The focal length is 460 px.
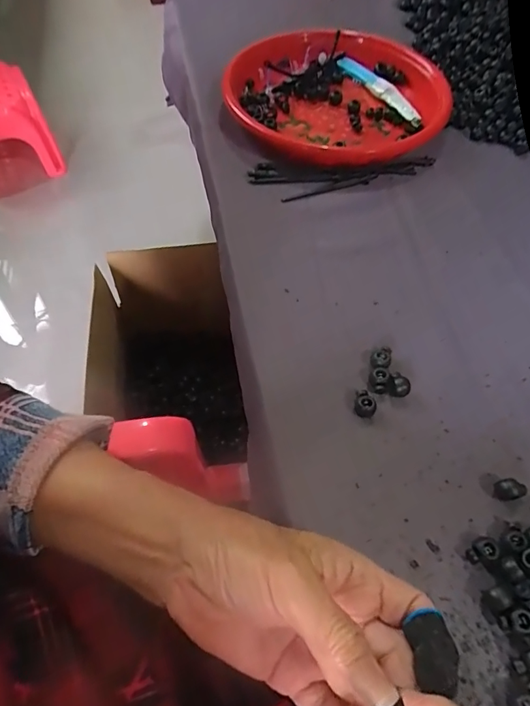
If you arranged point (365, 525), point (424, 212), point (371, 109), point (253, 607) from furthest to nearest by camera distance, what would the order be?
point (371, 109), point (424, 212), point (365, 525), point (253, 607)

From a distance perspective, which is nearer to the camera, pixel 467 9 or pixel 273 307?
pixel 273 307

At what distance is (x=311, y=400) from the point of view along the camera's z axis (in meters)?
0.36

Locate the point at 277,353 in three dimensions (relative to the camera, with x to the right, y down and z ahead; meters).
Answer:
(0.010, 0.000, 0.383)

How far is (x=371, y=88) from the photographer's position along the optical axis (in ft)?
1.90

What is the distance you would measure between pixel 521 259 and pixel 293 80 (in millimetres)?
356

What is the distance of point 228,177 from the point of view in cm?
50.2

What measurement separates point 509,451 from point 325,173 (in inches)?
12.63

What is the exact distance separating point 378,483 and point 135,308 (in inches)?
23.39

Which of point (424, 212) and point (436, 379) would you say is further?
point (424, 212)

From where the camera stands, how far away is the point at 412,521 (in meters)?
0.30

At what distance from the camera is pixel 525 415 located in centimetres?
34.5

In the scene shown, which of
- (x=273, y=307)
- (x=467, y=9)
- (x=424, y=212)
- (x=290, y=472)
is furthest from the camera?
(x=467, y=9)

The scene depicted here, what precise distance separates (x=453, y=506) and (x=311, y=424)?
0.364 ft

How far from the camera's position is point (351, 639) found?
7.24 inches

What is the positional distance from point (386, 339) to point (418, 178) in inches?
8.91

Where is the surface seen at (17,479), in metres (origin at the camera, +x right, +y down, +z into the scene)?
(-0.134, 0.069, 0.248)

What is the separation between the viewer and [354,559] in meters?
0.23

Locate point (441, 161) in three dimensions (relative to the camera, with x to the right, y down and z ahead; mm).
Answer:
(199, -216, 515)

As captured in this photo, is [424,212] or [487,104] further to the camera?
[487,104]

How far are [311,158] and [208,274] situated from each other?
34.0 centimetres

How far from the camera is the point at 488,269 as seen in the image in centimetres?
43.5

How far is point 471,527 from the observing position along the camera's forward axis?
0.981 feet
